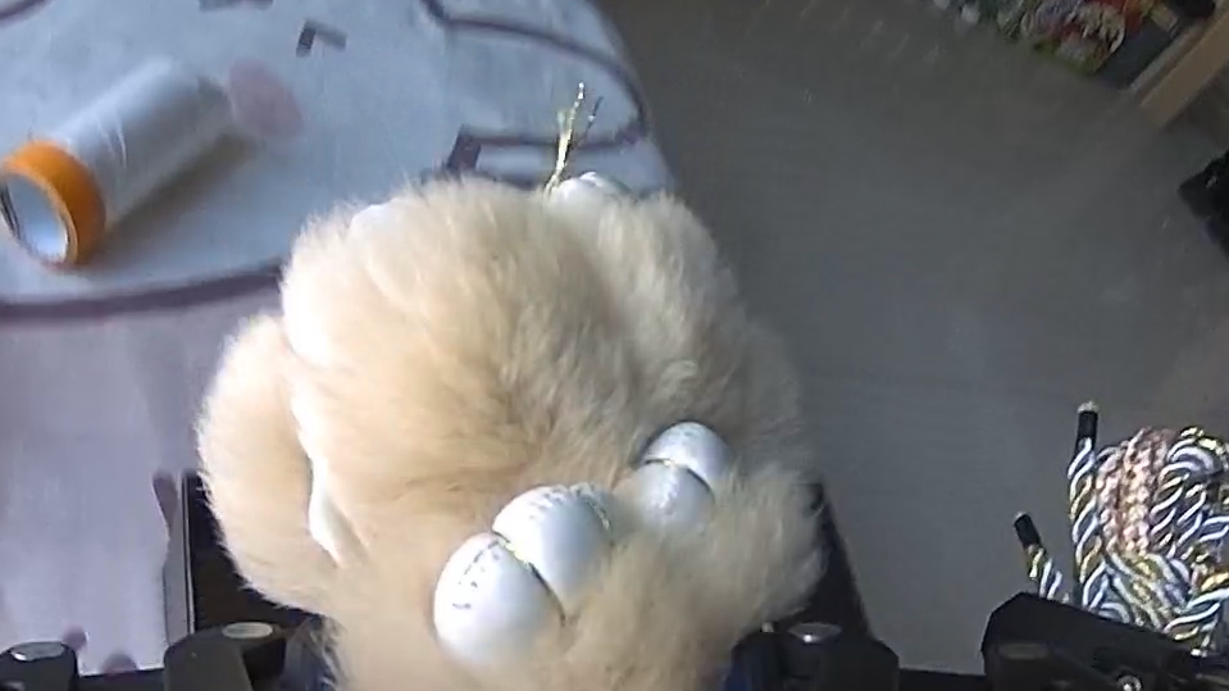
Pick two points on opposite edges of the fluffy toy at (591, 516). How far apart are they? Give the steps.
True span ≈ 7.7 cm
Opposite edges: (224, 533), (812, 507)
Span in pixels = √((812 - 224)² + (533 - 507)²) = 589 px
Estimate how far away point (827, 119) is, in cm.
94.7
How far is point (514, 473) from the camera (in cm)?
10.9
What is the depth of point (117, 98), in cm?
30.6
